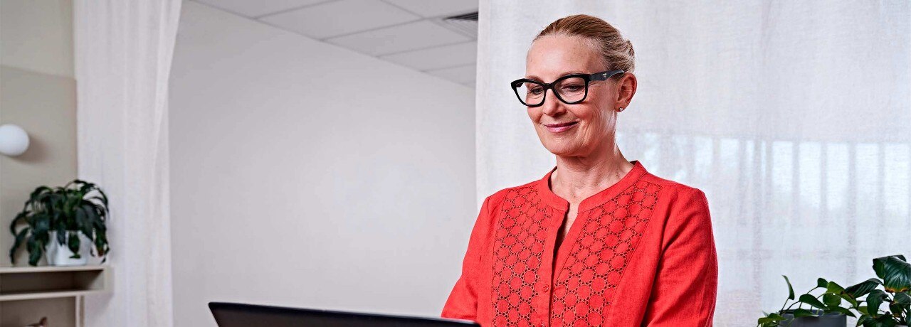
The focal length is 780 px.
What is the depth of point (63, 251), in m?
3.770
